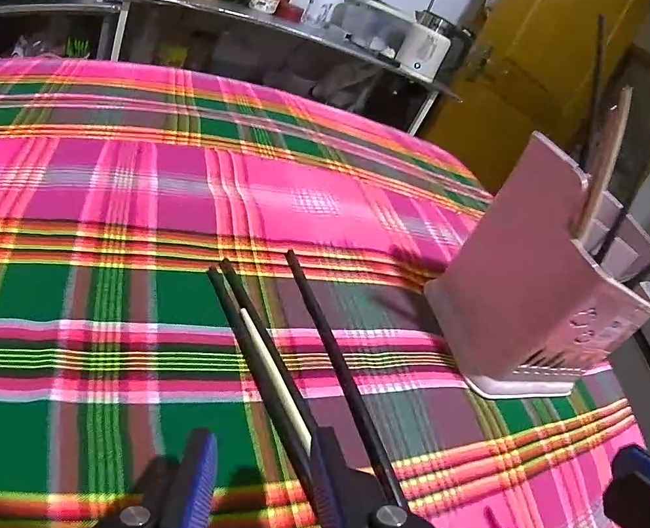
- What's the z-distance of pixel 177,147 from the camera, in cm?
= 28.8
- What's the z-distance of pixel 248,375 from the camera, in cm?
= 17.2
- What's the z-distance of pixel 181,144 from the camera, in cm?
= 29.6
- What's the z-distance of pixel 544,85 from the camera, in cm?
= 146.7
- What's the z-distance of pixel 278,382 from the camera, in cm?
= 17.2
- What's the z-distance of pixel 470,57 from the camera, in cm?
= 130.3
